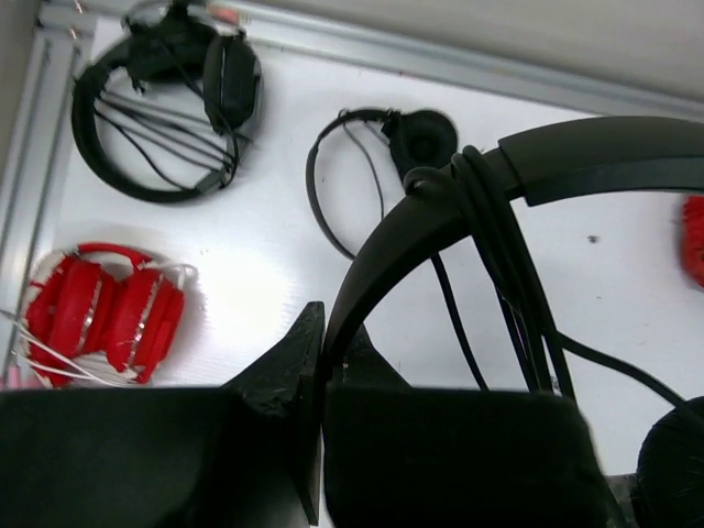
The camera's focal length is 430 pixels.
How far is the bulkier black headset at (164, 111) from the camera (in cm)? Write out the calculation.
True size ~ 17.7 cm
Edges: (119, 191), (213, 28)
Size in pixels = sqrt((213 - 119)**2 + (191 - 28)**2) = 188 px
Depth = focal length * true size / size in pixels = 430 * 17.7 / 188 = 40.5 cm
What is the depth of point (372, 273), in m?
0.089
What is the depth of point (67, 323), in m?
0.363
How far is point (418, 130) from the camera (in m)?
0.419
